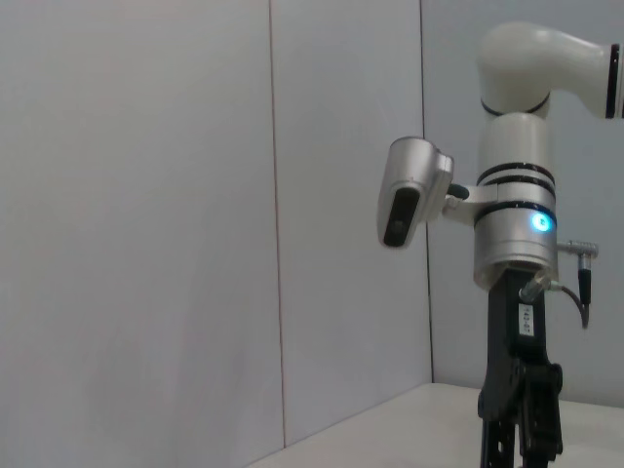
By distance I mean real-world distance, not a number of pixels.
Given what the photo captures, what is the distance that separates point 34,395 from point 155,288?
0.127 metres

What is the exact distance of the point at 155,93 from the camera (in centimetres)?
52.4

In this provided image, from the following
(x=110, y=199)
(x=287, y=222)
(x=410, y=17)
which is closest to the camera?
(x=110, y=199)

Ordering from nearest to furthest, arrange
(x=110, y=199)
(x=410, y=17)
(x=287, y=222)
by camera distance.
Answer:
1. (x=110, y=199)
2. (x=287, y=222)
3. (x=410, y=17)

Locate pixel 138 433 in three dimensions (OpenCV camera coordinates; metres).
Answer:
(-0.146, 0.173, 0.526)

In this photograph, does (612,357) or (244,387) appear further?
(612,357)

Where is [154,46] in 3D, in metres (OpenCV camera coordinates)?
(-0.131, -0.166, 0.522)

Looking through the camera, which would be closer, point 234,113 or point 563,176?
point 234,113

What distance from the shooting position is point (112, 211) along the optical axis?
0.492 m

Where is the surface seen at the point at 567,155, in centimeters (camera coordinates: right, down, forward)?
(37.5, -11.6, 85.7)

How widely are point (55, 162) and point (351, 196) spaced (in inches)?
15.61

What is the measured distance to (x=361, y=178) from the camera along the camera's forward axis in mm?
781

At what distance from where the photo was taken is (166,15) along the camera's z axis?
1.745ft

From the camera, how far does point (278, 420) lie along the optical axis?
679 mm

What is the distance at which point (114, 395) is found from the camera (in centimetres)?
50.2

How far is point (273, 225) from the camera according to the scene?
0.648 metres

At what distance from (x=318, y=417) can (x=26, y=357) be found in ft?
1.238

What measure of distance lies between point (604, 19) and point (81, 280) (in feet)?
2.521

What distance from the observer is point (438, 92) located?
925 millimetres

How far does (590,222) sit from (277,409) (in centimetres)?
51.7

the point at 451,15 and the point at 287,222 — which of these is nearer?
the point at 287,222

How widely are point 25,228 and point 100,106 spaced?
0.114 meters

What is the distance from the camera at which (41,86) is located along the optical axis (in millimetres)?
445
